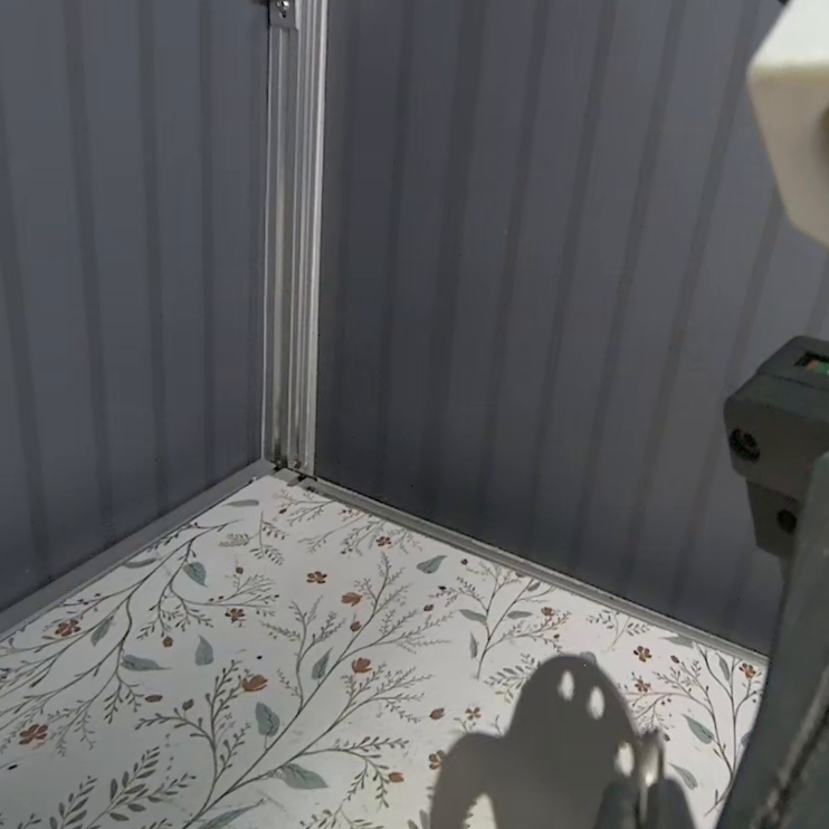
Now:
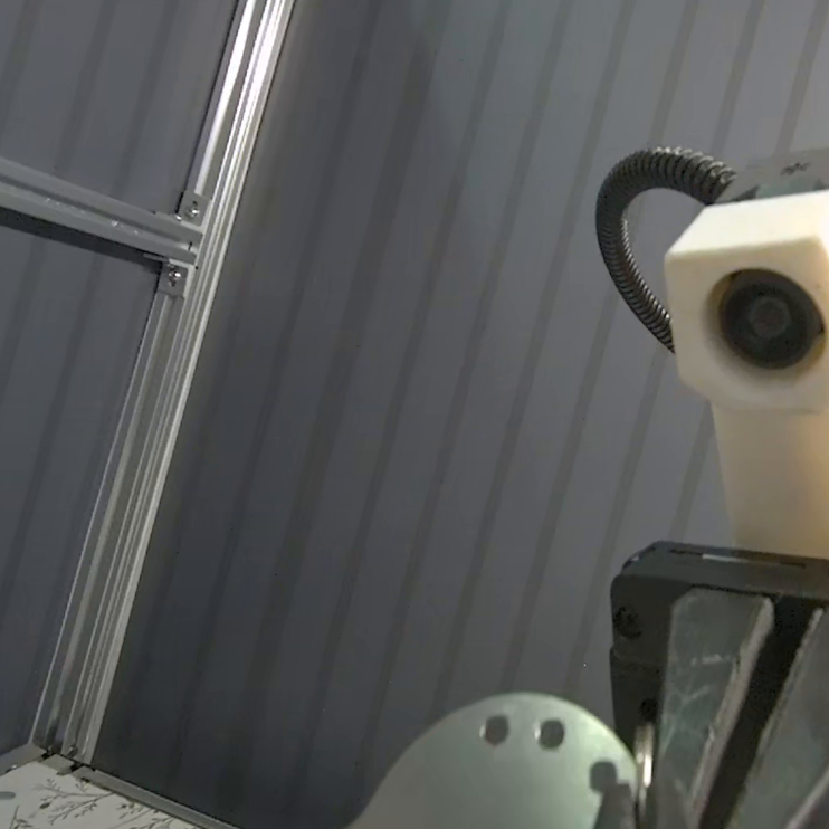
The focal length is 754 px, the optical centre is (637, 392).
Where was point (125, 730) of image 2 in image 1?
[335, 448]
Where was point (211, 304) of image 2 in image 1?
[326, 32]
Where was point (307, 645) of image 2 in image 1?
[473, 375]
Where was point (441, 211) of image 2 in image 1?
out of view
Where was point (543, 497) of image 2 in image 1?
[688, 224]
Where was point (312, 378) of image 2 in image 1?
[438, 108]
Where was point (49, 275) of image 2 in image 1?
[162, 21]
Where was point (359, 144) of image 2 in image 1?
out of view
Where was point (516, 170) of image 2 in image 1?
out of view
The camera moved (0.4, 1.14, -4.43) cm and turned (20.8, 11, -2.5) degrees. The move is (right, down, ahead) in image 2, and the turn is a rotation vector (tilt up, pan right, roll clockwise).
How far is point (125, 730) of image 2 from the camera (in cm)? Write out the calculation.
Same point in image 1: (335, 448)
Lens distortion: small, but non-square pixels can throw off triangulation
Depth ≈ 73.4 cm
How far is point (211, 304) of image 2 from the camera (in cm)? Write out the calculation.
Same point in image 1: (326, 32)
Lens distortion: small, but non-square pixels can throw off triangulation
Depth ≈ 73.2 cm
